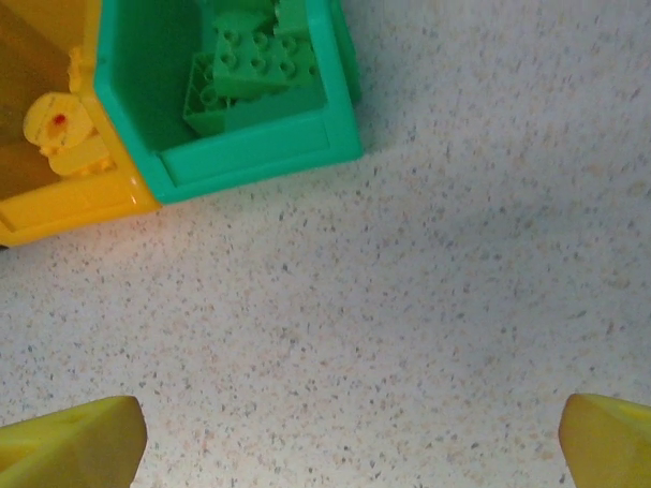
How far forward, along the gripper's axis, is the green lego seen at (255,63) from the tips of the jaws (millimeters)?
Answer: about 189 millimeters
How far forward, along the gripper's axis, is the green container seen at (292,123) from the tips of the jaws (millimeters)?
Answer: about 149 millimeters
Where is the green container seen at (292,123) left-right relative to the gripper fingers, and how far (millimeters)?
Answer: 28 millimeters to the left
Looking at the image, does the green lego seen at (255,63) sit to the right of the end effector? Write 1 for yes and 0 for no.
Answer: 0
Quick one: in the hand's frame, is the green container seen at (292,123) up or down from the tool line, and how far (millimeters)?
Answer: 41 millimeters up
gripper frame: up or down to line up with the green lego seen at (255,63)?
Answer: up
